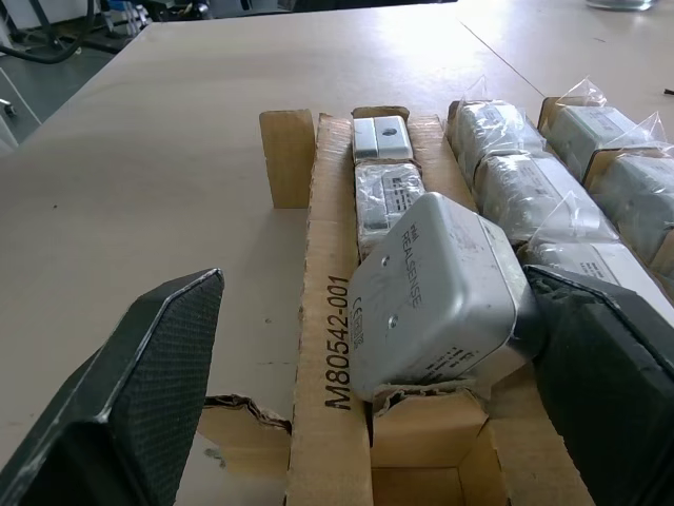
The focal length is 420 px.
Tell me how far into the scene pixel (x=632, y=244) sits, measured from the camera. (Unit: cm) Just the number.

13.3

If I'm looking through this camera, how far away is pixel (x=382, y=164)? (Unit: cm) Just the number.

15.8

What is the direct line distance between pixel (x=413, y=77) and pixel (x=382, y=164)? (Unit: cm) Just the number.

22.6

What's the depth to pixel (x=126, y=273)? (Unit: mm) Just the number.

184

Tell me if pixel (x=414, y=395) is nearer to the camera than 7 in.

yes

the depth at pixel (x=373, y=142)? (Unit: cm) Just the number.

17.1

